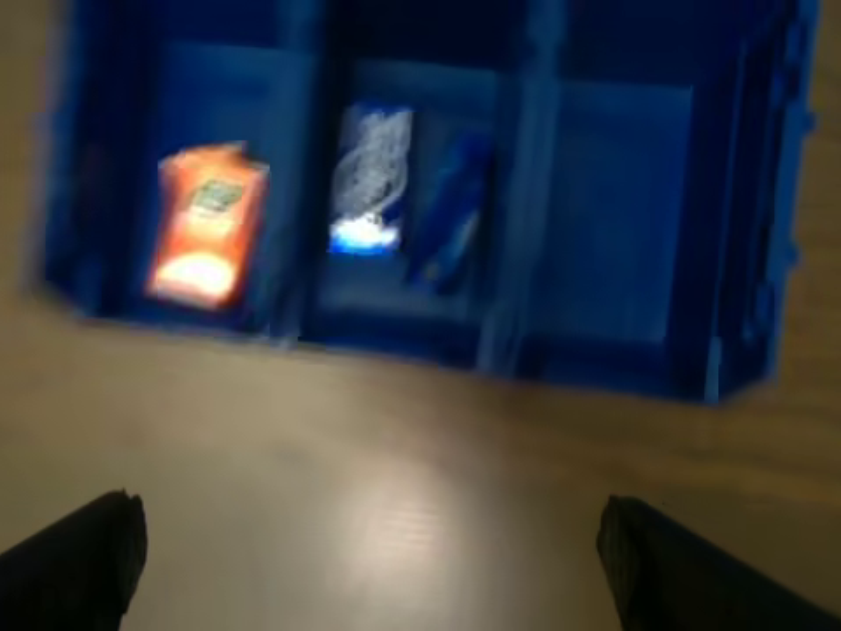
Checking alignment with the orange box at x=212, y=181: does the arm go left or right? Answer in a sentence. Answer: In this image, the orange box at x=212, y=181 sits on the gripper's left.
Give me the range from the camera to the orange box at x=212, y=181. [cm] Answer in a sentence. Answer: The orange box at x=212, y=181 appears at a camera distance of 25.9 centimetres.
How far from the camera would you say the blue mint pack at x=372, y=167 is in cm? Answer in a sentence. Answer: Relative to the camera, the blue mint pack at x=372, y=167 sits at a depth of 27.9 centimetres.
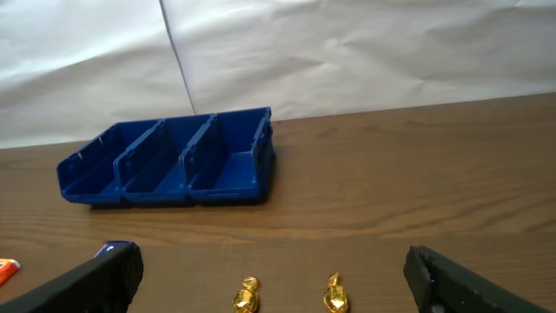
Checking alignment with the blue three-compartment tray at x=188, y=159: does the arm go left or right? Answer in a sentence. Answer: In this image, the blue three-compartment tray at x=188, y=159 sits on the gripper's left.
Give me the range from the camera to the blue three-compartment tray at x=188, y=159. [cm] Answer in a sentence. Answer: The blue three-compartment tray at x=188, y=159 appears at a camera distance of 37.6 centimetres.
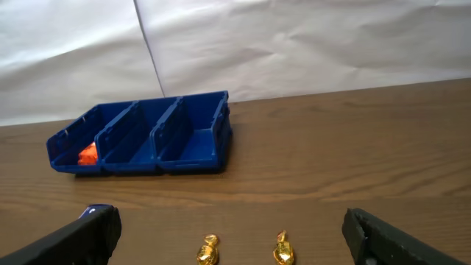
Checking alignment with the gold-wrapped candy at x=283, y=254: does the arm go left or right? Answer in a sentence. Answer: In this image, the gold-wrapped candy at x=283, y=254 sits on the gripper's right.
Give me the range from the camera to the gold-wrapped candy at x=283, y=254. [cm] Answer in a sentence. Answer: The gold-wrapped candy at x=283, y=254 appears at a camera distance of 24.0 centimetres.
